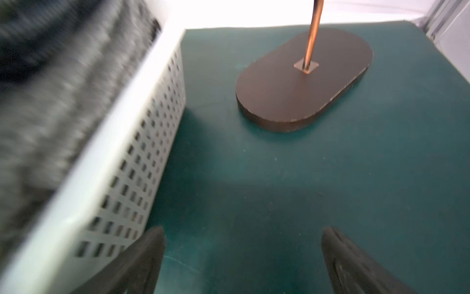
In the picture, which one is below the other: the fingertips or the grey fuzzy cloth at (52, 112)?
the fingertips
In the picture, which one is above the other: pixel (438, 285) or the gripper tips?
the gripper tips
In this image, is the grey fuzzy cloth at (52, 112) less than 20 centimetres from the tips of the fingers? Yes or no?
yes
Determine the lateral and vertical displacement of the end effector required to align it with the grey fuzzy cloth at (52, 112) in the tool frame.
left 8.8 centimetres, up 6.7 centimetres
